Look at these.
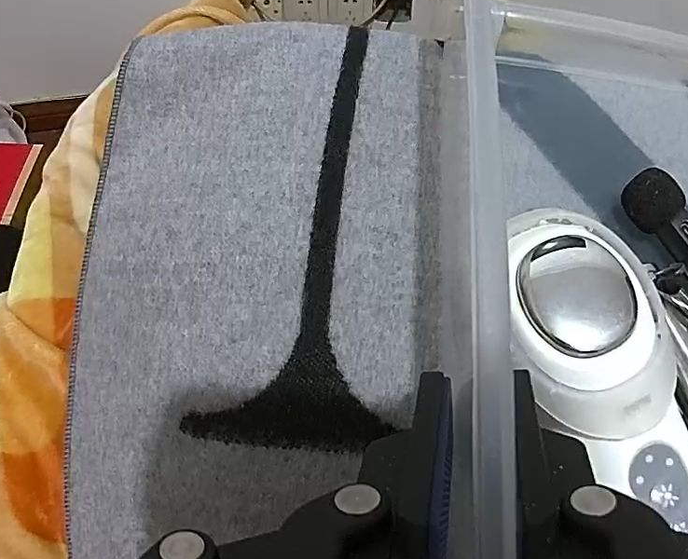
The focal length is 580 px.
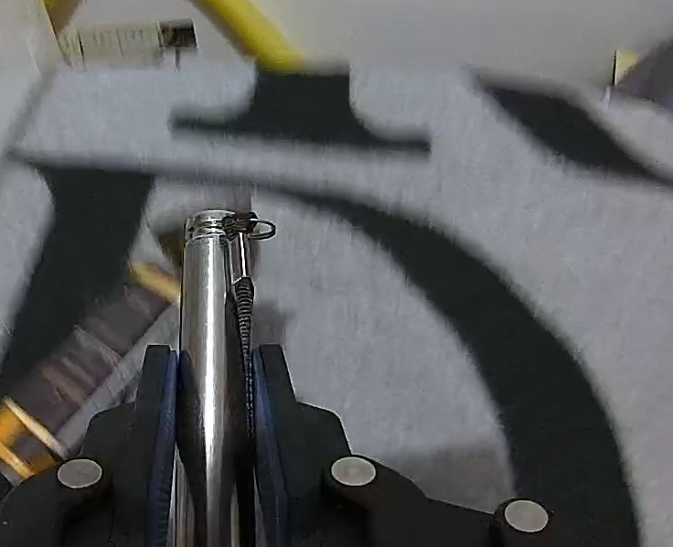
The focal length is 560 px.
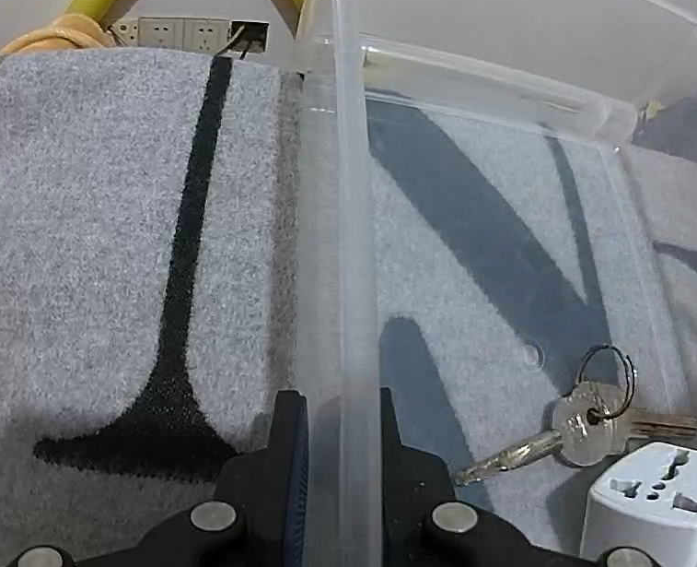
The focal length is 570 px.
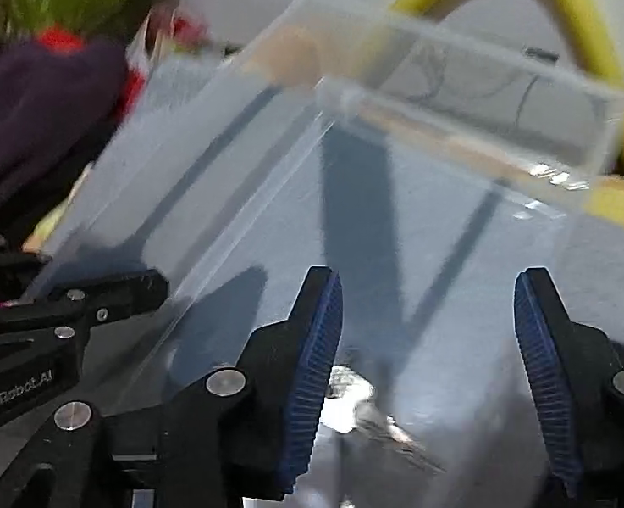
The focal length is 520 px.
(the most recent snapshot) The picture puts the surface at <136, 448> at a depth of 7 centimeters.
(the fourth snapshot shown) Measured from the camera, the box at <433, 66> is 22 centimeters away.
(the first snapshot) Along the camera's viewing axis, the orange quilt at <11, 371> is 26 centimeters out.
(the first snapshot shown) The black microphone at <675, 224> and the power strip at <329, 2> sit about 98 centimeters from each other.
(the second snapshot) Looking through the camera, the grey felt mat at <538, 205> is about 21 centimeters away.
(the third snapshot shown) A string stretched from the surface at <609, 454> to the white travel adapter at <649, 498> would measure 3 centimeters.
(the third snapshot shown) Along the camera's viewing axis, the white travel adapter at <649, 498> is 13 centimeters out.
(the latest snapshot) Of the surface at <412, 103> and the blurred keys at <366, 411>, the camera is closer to the blurred keys at <366, 411>.
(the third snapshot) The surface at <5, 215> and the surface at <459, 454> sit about 15 centimeters from each other.
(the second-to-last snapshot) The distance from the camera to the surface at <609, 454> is 16 centimeters.
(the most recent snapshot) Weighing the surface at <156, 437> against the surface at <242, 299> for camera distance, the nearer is the surface at <156, 437>.
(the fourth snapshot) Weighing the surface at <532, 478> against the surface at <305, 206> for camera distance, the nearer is the surface at <532, 478>.
